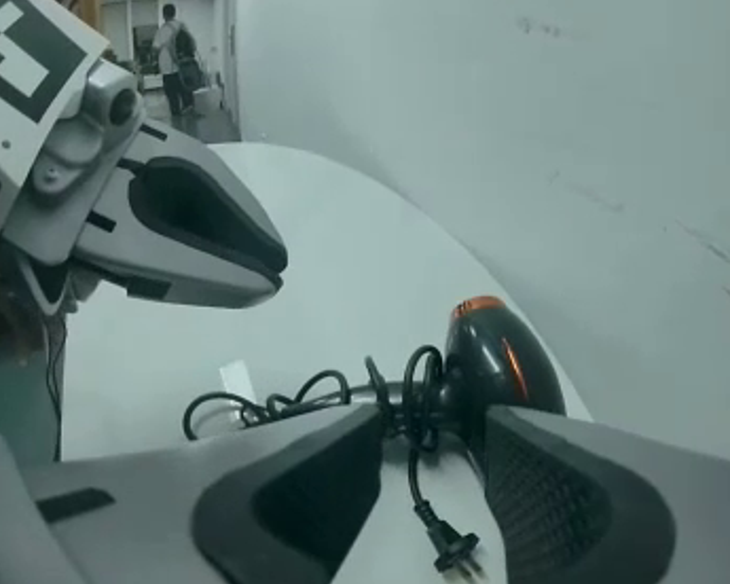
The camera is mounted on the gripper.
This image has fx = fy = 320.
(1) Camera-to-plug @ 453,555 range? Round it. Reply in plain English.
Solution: In camera coordinates, the plug @ 453,555 has a depth of 18 cm.
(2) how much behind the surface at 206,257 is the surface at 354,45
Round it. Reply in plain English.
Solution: Compared with the surface at 206,257, the surface at 354,45 is farther from the lens by 46 cm.
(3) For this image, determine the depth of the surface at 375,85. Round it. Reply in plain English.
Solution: The picture puts the surface at 375,85 at a depth of 57 cm.
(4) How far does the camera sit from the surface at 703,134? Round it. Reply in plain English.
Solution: Along the camera's viewing axis, the surface at 703,134 is 15 cm out.
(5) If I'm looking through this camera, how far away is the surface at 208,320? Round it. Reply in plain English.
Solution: Along the camera's viewing axis, the surface at 208,320 is 36 cm out.
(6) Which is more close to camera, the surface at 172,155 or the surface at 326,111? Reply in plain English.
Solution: Of the surface at 172,155 and the surface at 326,111, the shallower in depth is the surface at 172,155.
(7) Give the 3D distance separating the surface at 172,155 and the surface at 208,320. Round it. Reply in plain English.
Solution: The surface at 172,155 and the surface at 208,320 are 25 cm apart.
